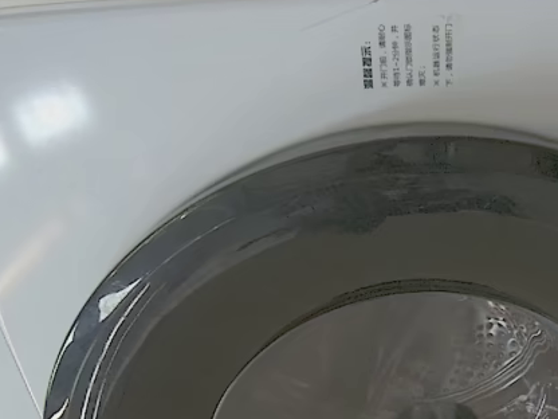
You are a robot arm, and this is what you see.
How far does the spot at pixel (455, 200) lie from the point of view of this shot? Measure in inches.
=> Roughly 13.8 in from the viewpoint.
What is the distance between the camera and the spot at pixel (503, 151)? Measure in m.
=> About 0.335 m.
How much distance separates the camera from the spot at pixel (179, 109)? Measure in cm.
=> 39.4 cm or so.
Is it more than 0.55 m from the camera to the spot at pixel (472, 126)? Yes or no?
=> No.
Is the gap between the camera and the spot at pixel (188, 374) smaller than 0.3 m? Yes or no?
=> No.
